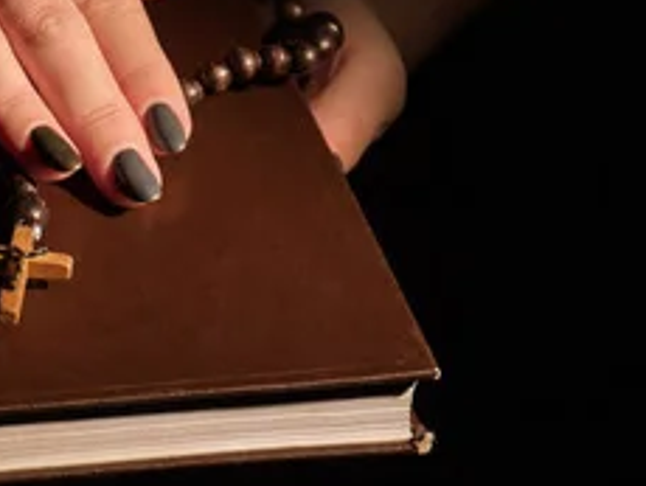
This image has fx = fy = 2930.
Compute the depth of the crucifix at [18, 254] in camera coordinates. In meters, please. Reply in plain English.
Answer:
The distance between the lens and the crucifix at [18, 254] is 0.731 meters.
